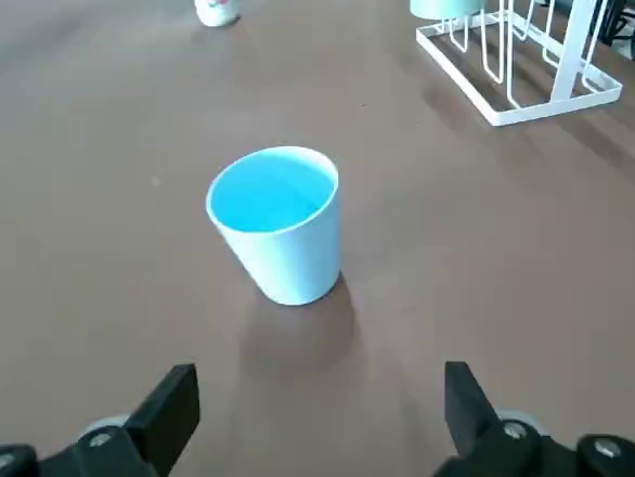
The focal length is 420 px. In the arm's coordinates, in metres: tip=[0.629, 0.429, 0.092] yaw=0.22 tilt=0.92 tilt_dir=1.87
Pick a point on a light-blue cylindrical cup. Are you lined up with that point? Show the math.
Light-blue cylindrical cup: at (273, 203)
Where the gripper would land if it went straight down: (351, 444)
Offset right in the picture ≈ -0.046 m
Offset up in the picture ≈ 0.137 m
Picture right, in the arm's axes = (cos(yaw), sin(yaw)) = (cos(0.22), sin(0.22)) = (0.976, 0.218)
Picture up, in the arm's axes = (-sin(yaw), cos(yaw)) = (-0.218, 0.976)
Move = offset right * picture right + offset up * picture up = -0.046 * (0.976, 0.218) + 0.137 * (-0.218, 0.976) = (-0.075, 0.124) m
Goal = tip + move = (0.629, 0.429) + (-0.075, 0.124) = (0.554, 0.553) m
Distance to move = sqrt((-0.075)^2 + 0.124^2) = 0.145 m
Lined up (within 0.02 m)? 0.145 >= 0.02, so no
